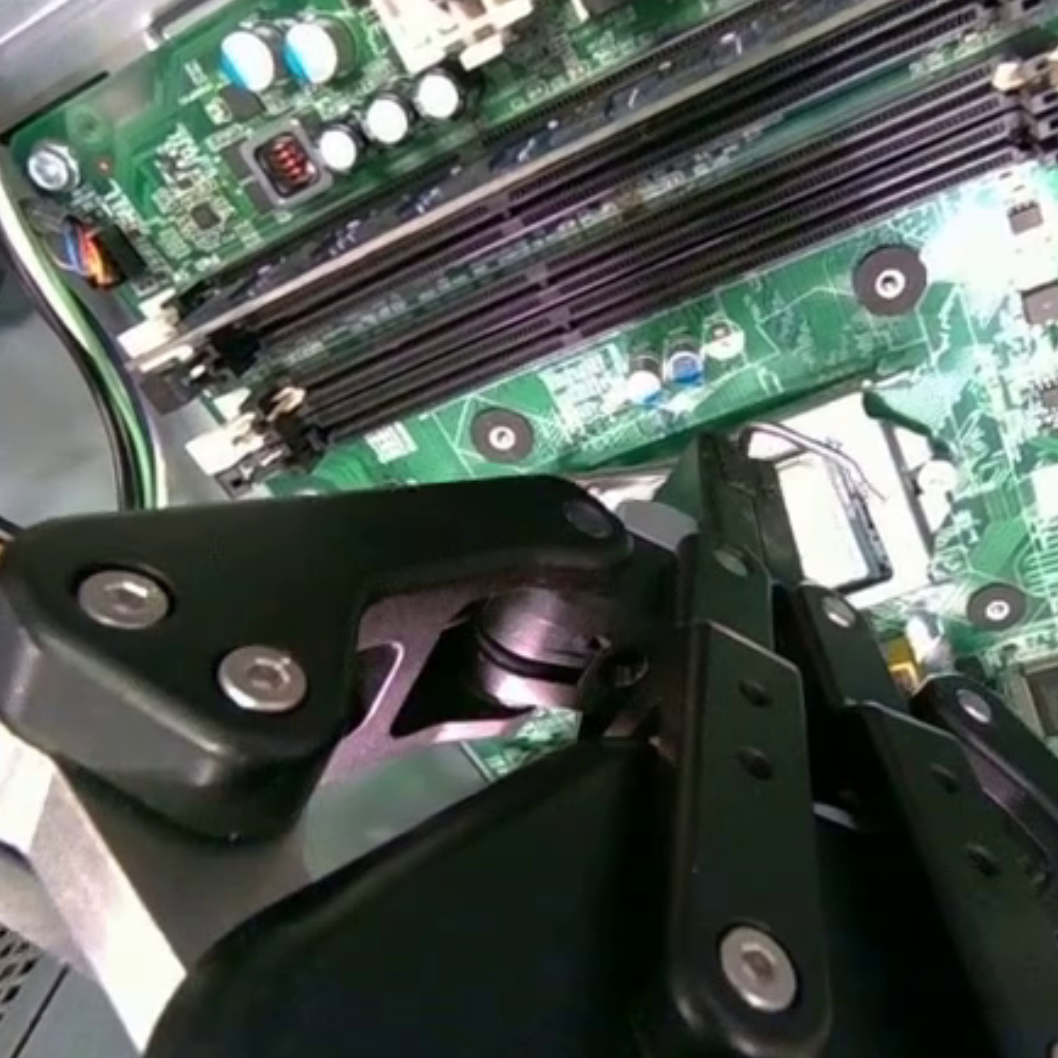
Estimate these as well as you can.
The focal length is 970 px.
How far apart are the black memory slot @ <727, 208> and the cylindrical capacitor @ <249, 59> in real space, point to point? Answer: 7.4 centimeters
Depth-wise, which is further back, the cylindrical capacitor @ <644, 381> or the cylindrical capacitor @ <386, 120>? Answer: the cylindrical capacitor @ <644, 381>
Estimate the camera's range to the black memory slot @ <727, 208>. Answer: 15.3 centimeters
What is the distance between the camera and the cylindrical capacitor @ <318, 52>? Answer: 13.9 centimeters
